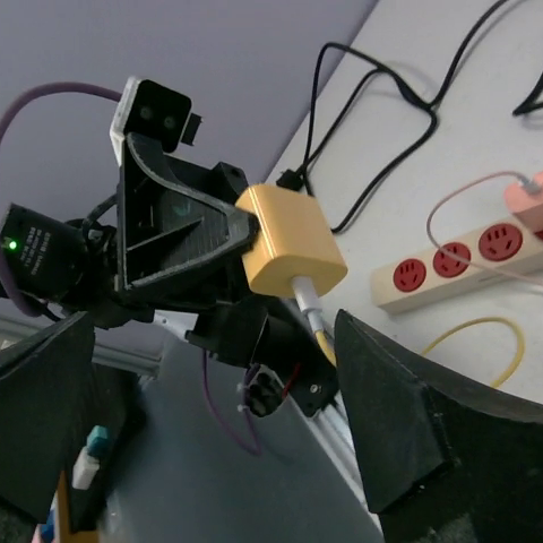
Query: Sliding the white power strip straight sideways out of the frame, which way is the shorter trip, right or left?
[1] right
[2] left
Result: 1
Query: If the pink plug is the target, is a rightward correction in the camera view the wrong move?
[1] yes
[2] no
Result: 2
